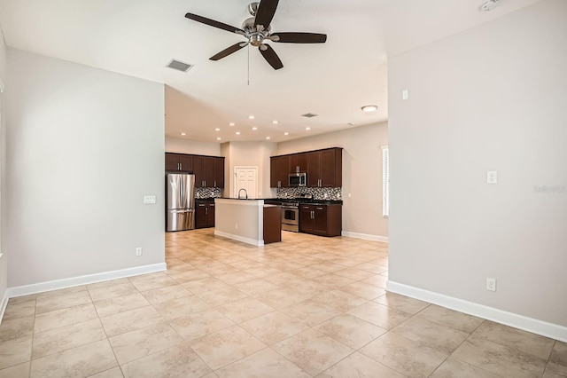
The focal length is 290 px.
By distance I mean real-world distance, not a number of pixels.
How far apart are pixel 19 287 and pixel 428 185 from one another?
195 inches

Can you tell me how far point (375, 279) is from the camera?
13.6ft

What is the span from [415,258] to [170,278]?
3285 millimetres

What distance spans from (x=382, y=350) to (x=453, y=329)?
84 cm

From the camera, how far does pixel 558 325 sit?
2.49 m

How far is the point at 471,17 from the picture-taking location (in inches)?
111

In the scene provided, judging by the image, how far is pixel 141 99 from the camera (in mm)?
4320

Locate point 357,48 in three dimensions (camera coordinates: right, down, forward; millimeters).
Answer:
(874, -1660, 3438)

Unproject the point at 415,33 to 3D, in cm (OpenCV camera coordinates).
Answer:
(141, -165, 309)

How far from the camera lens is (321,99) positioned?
5.40 m

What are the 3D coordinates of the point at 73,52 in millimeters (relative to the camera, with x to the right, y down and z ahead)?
(-2559, -1654, 3537)

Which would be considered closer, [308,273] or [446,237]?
[446,237]

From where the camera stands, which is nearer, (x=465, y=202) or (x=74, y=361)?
(x=74, y=361)

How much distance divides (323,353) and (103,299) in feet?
8.69

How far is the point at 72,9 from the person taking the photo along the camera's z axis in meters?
2.70

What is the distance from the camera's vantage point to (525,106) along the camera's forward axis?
2.68 meters

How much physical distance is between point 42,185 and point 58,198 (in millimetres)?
236

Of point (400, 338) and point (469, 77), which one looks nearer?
point (400, 338)

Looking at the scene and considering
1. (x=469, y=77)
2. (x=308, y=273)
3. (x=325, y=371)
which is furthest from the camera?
(x=308, y=273)

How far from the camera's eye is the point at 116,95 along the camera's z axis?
4.11 meters

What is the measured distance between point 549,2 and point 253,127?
616 centimetres

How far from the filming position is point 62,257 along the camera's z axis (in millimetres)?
3738

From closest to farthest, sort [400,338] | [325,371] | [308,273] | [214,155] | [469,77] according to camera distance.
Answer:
[325,371] < [400,338] < [469,77] < [308,273] < [214,155]
